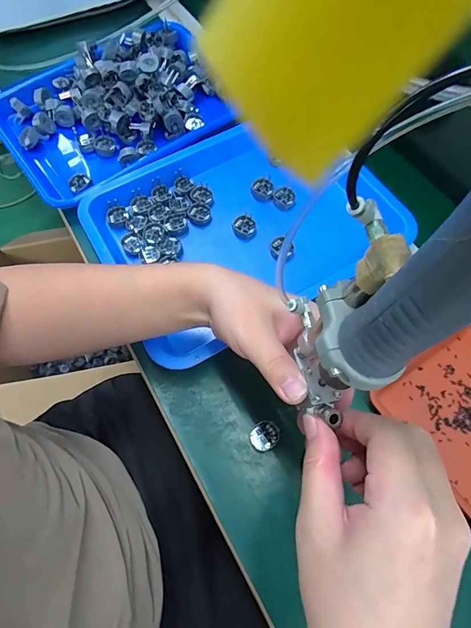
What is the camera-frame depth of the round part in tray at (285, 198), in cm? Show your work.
Edge pixels: (284, 186), (284, 210)
Real span parallel to the image plane ≈ 3.0 cm
Span in the image = 210 − 186 = 24 px
Focal length ≈ 390 px
Distance from the camera = focal length × real span ÷ span in the image = 390 × 3.0 ÷ 24 = 48.8 cm
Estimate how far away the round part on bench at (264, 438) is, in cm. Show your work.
Edge pixels: (264, 420), (264, 453)
Real span parallel to the image plane ≈ 3.1 cm
Span in the image = 453 − 420 = 33 px
Distance from the camera = focal length × real span ÷ span in the image = 390 × 3.1 ÷ 33 = 36.6 cm
